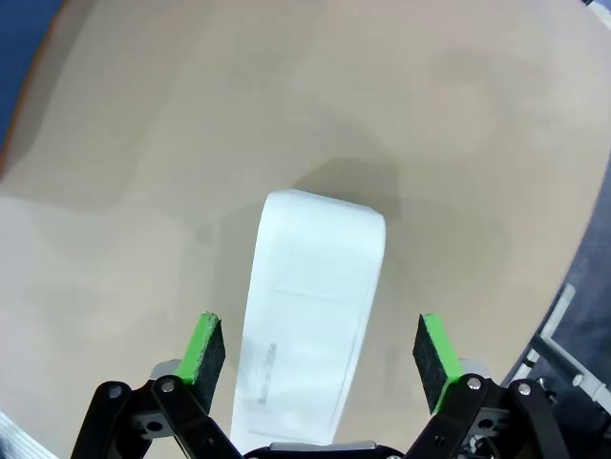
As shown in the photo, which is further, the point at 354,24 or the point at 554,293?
the point at 554,293

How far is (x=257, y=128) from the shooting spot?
18.3 cm

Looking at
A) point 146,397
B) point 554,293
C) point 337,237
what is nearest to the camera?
point 146,397

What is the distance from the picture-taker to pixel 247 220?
7.53 inches

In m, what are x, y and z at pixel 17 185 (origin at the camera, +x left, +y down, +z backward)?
(0.217, -0.038, -0.193)

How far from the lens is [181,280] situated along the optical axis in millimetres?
198

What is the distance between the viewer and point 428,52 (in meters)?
0.172

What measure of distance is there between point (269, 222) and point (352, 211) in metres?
0.032

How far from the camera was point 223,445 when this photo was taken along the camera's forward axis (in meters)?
0.069

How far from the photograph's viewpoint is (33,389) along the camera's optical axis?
221 mm

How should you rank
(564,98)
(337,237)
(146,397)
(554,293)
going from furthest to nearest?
(554,293) > (564,98) > (337,237) > (146,397)

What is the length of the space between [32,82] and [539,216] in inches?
14.42

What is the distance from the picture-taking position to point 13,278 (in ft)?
0.669

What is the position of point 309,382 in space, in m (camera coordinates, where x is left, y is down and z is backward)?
(-0.001, 0.058, -0.129)

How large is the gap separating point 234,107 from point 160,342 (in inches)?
6.04

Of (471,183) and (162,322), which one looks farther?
(162,322)

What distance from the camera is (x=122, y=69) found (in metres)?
0.179

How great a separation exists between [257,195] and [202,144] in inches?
1.70

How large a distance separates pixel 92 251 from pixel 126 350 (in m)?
0.071

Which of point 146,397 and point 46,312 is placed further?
point 46,312

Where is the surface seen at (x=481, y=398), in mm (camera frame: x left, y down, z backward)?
(-50, 46, -82)

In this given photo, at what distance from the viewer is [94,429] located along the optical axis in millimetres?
69

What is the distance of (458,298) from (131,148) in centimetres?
21.8
